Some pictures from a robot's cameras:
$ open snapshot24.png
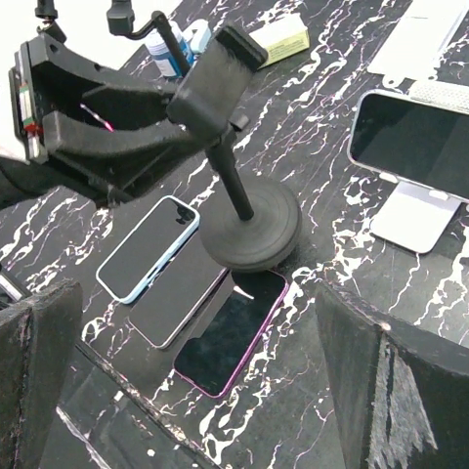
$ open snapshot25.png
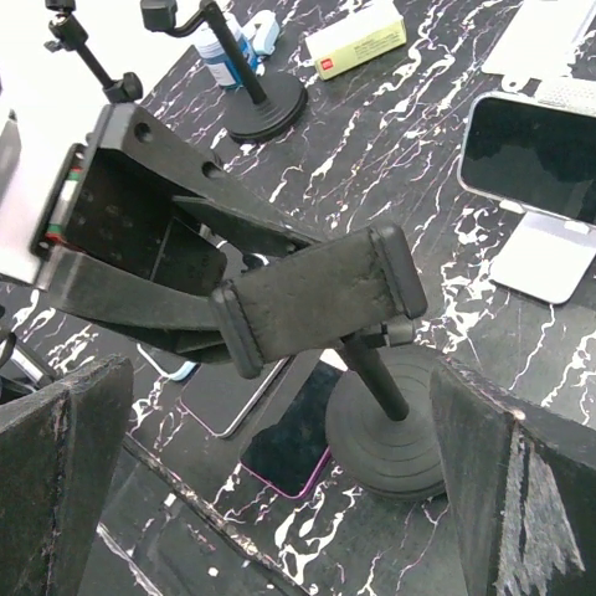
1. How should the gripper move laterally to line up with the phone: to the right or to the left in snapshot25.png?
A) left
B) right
B)
